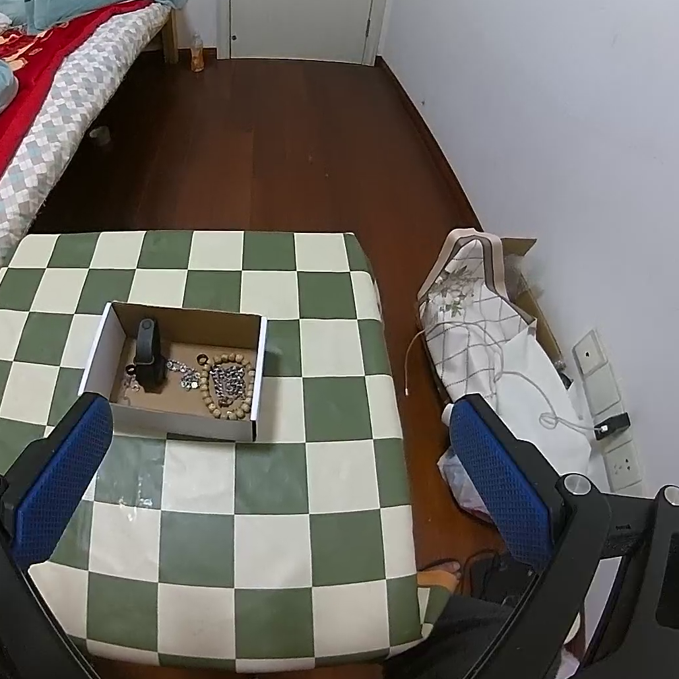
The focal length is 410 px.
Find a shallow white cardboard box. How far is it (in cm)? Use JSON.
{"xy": [99, 343], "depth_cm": 39.9}
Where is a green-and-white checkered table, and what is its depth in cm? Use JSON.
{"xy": [256, 518], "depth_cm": 36.1}
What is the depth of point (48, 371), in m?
0.444
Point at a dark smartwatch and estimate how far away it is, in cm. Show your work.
Position in the image: (148, 352)
Opposite edges: (144, 318), (153, 391)
Size in pixels = √((153 - 144)² + (391 - 318)²) = 74 px
Physical size ≈ 8.3 cm
Depth = focal length × physical size / size in pixels = 410 × 8.3 / 74 = 46.0 cm
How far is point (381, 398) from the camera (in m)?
0.452
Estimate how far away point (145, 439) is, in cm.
40.5
